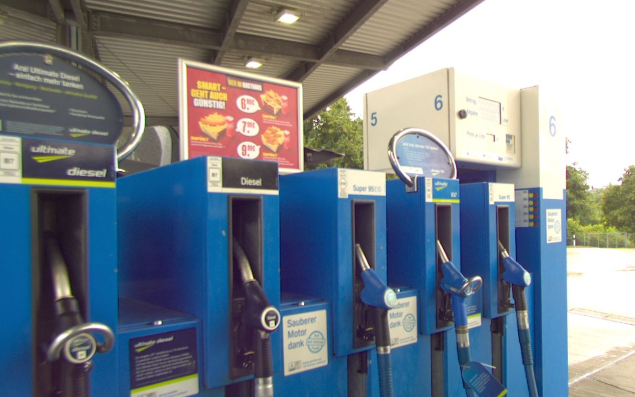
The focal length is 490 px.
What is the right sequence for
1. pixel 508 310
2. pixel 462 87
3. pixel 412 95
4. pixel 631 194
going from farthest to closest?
pixel 631 194 → pixel 508 310 → pixel 412 95 → pixel 462 87

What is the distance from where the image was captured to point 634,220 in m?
51.2

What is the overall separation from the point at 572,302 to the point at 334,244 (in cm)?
891

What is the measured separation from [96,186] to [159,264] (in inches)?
49.3

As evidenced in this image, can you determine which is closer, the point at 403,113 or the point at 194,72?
the point at 194,72

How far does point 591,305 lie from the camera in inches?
348

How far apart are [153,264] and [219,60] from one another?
3.97ft

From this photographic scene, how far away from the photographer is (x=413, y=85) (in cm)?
202

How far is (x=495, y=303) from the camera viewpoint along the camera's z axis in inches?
371

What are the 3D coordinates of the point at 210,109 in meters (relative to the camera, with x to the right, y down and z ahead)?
(-0.33, -0.26, 1.54)

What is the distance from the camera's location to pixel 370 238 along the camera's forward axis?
78.9 inches

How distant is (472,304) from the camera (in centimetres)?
931

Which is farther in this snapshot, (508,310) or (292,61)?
(508,310)

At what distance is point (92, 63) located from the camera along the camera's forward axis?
1.07 m

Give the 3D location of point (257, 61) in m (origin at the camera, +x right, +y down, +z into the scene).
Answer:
(-0.16, -0.37, 1.39)

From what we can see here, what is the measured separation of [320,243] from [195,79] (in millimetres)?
872

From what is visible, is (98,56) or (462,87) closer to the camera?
(98,56)

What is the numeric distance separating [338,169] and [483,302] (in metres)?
8.95

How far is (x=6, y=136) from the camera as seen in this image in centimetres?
219

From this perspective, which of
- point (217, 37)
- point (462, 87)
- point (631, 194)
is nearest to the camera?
point (217, 37)

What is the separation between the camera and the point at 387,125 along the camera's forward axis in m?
2.17

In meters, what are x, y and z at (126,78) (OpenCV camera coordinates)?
(-0.41, -0.25, 1.10)

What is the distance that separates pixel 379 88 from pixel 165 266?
1.32m
